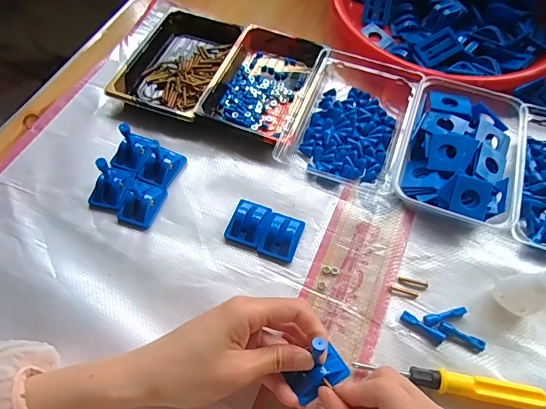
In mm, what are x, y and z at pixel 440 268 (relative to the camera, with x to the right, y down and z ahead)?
(153, 59, 377)

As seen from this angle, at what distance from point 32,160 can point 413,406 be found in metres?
0.416

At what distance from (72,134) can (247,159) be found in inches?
7.65

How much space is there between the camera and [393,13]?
553mm

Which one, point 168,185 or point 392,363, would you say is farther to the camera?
point 168,185

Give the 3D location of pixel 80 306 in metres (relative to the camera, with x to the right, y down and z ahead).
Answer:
(-0.166, 0.088, 0.353)

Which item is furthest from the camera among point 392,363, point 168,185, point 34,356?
point 168,185

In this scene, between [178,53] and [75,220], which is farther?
[178,53]

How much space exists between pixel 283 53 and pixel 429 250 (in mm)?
302

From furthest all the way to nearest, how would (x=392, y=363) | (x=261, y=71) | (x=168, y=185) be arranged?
1. (x=261, y=71)
2. (x=168, y=185)
3. (x=392, y=363)

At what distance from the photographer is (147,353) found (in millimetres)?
275

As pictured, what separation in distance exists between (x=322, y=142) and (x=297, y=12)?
23.6cm

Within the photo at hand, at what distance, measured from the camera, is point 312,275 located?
0.371m

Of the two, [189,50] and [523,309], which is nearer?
[523,309]

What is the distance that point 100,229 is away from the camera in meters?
0.391

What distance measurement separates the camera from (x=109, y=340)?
1.115 feet

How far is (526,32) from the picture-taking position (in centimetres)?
49.5

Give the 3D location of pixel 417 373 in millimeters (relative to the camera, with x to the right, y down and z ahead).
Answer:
(112, 132, 319)

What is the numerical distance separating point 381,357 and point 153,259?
216mm

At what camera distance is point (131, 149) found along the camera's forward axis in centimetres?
42.4

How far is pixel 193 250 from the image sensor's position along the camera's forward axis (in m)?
0.383

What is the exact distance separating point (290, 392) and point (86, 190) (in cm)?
27.5

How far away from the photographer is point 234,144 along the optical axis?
442mm
